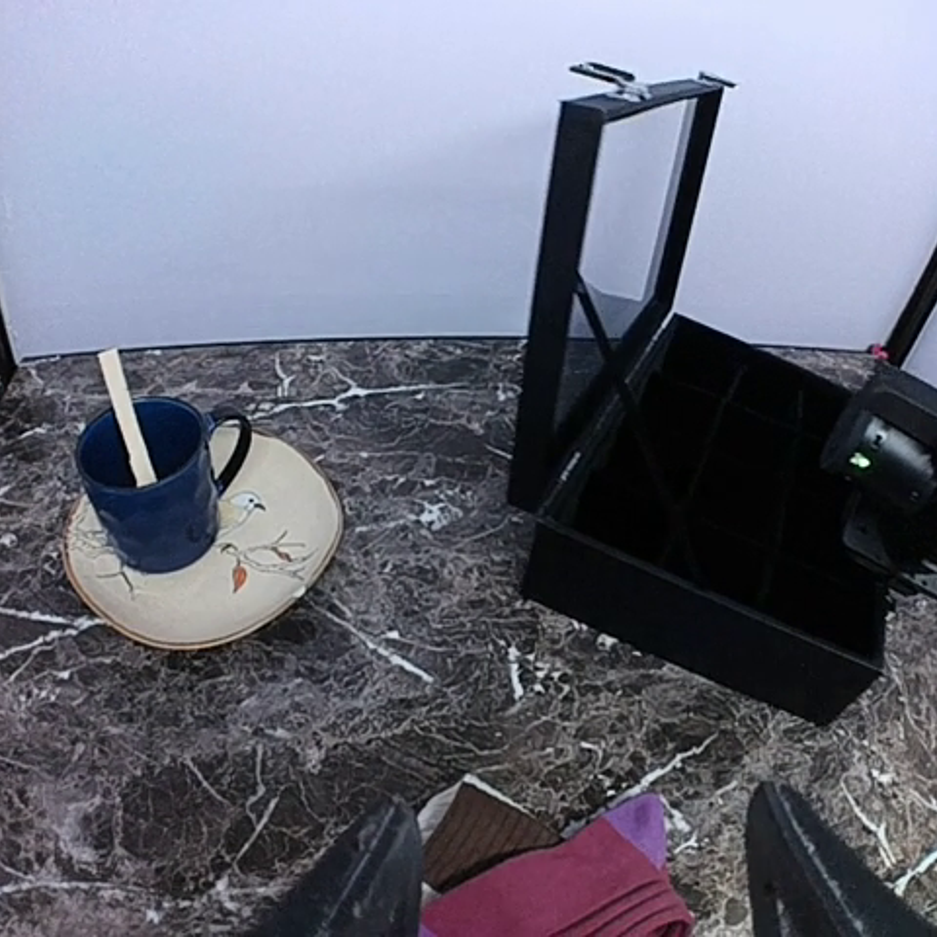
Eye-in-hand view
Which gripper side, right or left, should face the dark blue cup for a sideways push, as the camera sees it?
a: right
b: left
b
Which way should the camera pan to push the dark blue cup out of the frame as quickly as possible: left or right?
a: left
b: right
b
